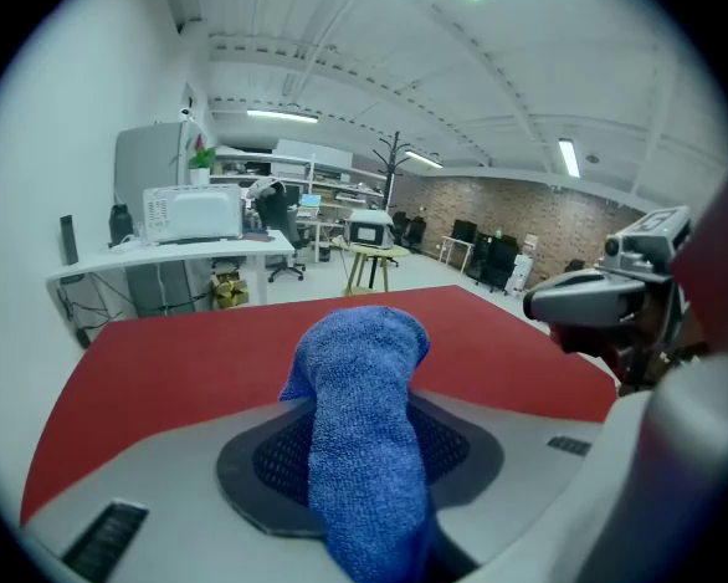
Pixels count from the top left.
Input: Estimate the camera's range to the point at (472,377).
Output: about 28 centimetres
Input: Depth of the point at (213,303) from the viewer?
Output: about 150 centimetres
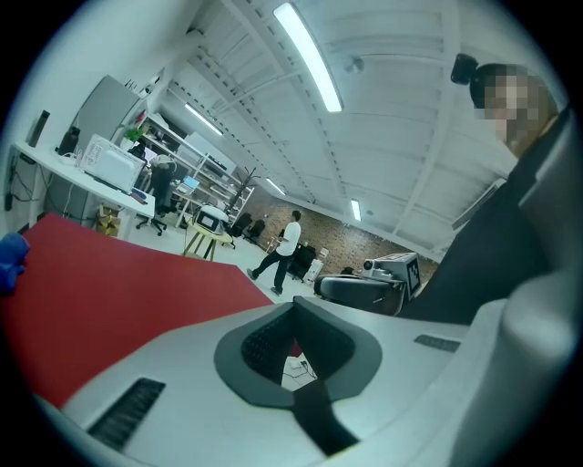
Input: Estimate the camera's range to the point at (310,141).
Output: about 247 centimetres
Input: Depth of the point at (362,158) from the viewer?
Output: about 218 centimetres
